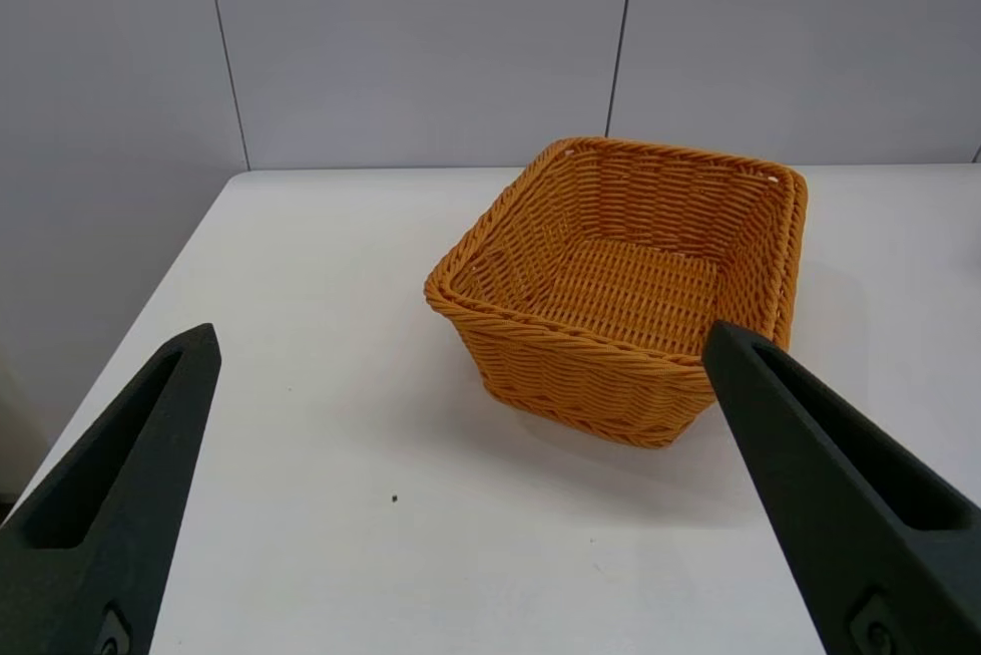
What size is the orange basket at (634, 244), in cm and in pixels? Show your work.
True span: about 19.9 cm
Opposite edges: (441, 260), (790, 318)
Apparent span = sqrt((790 - 441)^2 + (318 - 260)^2) = 354 px
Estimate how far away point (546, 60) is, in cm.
63.1
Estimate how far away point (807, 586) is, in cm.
9.2
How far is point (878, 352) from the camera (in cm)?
46.2
